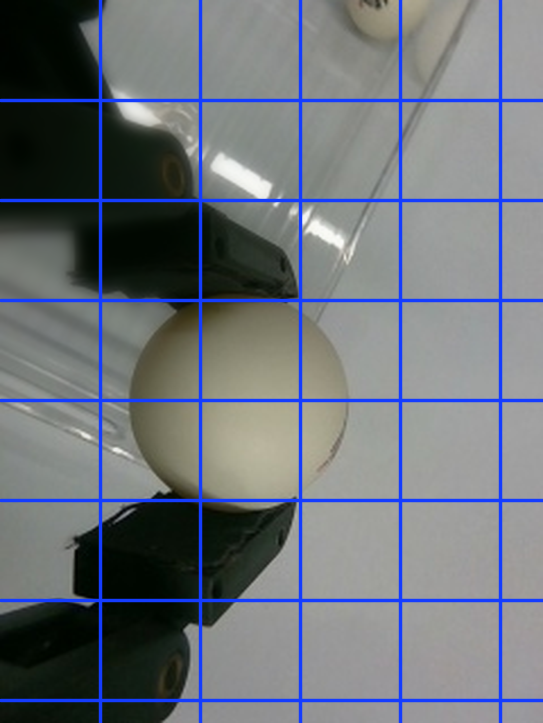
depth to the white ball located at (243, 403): 0.069m
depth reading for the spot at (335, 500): 0.257m
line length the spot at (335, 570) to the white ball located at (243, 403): 0.219m
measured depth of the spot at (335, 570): 0.259m
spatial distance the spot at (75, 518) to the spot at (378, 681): 0.184m
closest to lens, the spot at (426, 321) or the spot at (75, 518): the spot at (75, 518)
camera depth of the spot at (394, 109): 0.253m
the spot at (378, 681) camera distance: 0.268m
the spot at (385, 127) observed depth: 0.253m
